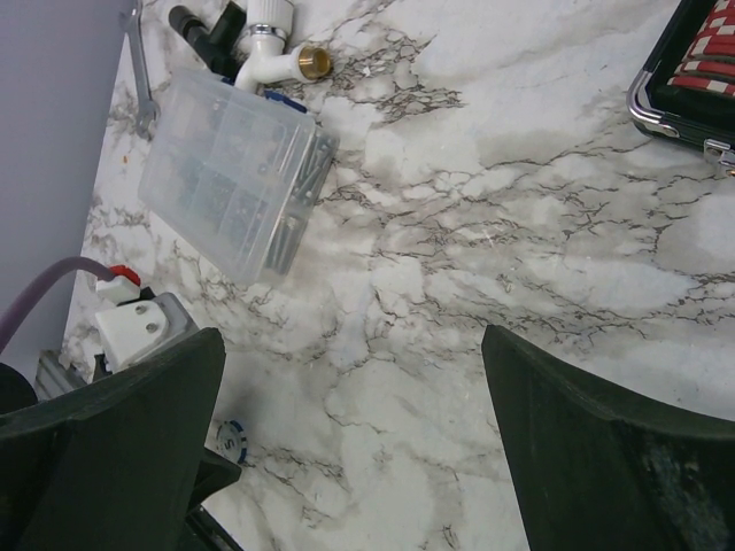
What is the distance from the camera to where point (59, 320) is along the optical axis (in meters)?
0.70

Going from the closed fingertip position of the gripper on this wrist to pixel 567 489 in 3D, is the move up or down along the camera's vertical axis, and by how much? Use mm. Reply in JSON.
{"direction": "down", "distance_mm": 21}

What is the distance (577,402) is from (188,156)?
0.39 m

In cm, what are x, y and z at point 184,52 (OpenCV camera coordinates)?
(-21.0, -25.4, 50.3)

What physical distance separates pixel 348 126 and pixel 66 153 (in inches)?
20.50

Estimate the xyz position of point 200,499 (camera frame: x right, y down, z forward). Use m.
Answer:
(-0.129, 0.169, 0.340)

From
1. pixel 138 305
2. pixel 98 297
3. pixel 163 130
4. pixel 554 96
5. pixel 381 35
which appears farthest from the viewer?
pixel 98 297

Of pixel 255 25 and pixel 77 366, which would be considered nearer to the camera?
pixel 255 25

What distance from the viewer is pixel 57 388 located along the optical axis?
2.139 ft

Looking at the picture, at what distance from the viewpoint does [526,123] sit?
0.26m

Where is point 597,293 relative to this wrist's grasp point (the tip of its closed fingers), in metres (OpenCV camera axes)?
(0.121, -0.012, 0.078)

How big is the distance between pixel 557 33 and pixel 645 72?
0.255 feet

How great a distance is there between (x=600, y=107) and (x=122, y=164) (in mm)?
559

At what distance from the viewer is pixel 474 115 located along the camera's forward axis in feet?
0.91

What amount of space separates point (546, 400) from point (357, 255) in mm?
238

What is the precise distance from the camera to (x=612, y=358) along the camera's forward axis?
8.66 inches

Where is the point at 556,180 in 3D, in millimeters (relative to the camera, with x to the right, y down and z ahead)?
(101, -53, 244)

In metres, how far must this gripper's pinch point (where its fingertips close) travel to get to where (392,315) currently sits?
0.15

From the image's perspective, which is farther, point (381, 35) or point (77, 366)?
point (77, 366)

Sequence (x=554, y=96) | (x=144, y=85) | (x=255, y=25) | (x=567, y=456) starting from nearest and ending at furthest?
(x=567, y=456)
(x=554, y=96)
(x=255, y=25)
(x=144, y=85)

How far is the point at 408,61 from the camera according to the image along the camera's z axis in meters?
0.31

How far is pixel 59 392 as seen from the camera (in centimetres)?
64.7

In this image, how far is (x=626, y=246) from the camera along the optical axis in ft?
0.72

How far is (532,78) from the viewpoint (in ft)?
0.84

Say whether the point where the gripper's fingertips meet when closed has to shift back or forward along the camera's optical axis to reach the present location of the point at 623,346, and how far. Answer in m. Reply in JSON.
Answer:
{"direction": "forward", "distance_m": 0.069}

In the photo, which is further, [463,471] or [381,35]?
[381,35]

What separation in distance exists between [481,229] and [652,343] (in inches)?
4.20
